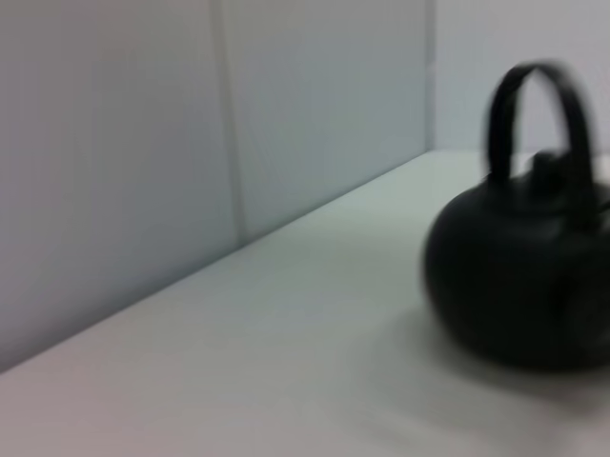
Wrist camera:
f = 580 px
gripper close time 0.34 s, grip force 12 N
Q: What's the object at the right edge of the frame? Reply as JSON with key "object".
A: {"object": "teapot"}
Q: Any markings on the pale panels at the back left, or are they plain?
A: They're plain apart from the vertical seams between them.
Q: which one closer to camera, pixel (453, 89) or pixel (285, 231)? Answer in a sentence.
A: From the camera's viewpoint, the closer of pixel (453, 89) and pixel (285, 231) is pixel (285, 231).
Q: The teapot at (524, 287) is how far from the camera? Answer in a sentence.
A: The distance between the lens and the teapot at (524, 287) is 11.1 in.
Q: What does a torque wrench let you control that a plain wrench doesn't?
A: How tightly a fastener is turned
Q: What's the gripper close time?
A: The gripper close time is 0.34 s.
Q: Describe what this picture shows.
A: A blurry view of a black teapot with an arched handle on a white surface, with pale panels behind it.
